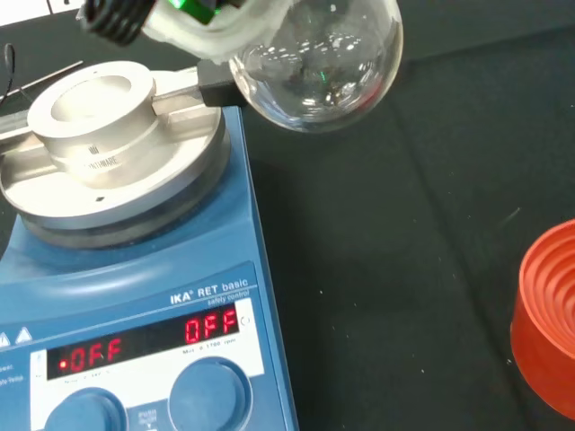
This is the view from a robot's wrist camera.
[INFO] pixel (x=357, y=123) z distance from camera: 46.4 centimetres
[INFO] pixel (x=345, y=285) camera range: 34.8 centimetres
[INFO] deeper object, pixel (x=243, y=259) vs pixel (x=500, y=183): pixel (x=500, y=183)
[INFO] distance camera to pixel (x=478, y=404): 28.0 centimetres
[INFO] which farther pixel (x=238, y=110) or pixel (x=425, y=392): pixel (x=238, y=110)
